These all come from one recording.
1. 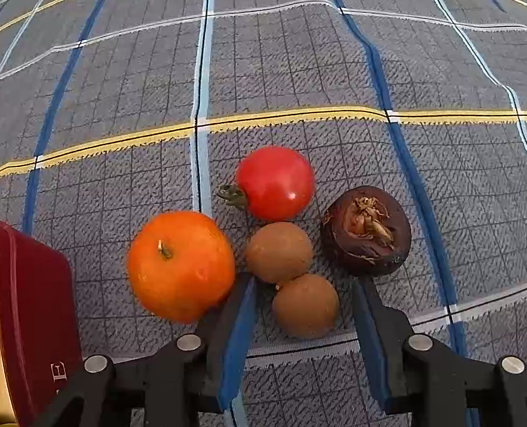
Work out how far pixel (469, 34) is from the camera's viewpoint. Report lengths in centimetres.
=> 19.5
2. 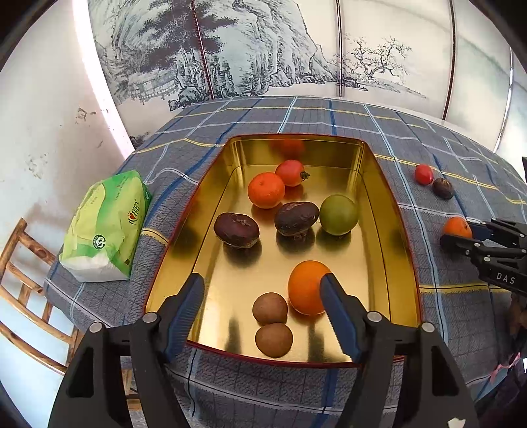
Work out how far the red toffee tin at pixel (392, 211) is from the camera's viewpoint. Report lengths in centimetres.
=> 15.0
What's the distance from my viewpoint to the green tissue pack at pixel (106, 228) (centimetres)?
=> 16.5
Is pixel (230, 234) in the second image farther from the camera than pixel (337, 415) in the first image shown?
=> Yep
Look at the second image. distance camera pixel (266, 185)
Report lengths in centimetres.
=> 20.2
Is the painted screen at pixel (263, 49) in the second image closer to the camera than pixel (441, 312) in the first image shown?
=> Nope
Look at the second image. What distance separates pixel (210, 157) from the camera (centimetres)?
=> 30.9
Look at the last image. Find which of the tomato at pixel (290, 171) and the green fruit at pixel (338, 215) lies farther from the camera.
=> tomato
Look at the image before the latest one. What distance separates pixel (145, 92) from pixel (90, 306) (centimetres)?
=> 12.1
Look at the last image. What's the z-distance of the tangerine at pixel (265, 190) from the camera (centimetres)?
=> 20.1
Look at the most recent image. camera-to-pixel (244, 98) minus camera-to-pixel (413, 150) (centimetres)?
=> 27.3
